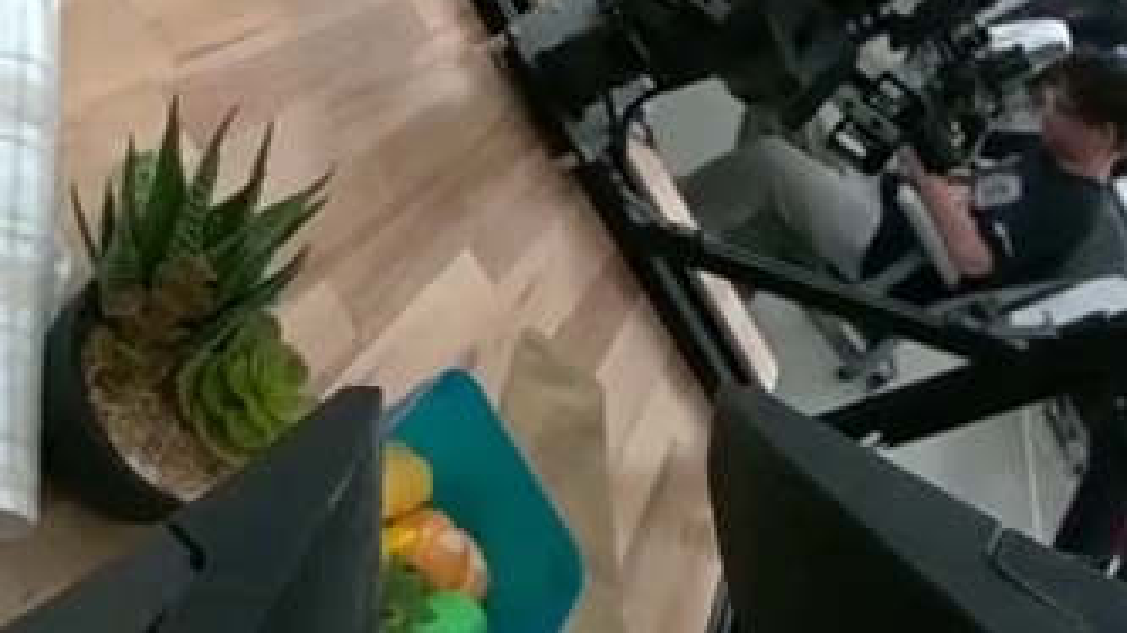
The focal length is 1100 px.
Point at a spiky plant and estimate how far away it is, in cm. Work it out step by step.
Position in the image: (184, 248)
Endpoints: (122, 168), (245, 316)
Size in pixels = √((245 − 122)² + (316 − 168)²) = 192 px
True size ≈ 6.6 cm
Depth = focal length × true size ÷ size in pixels = 1100 × 6.6 ÷ 192 = 37.8 cm
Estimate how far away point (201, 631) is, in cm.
6.0
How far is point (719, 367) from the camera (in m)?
0.919
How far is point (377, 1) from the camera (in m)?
0.744
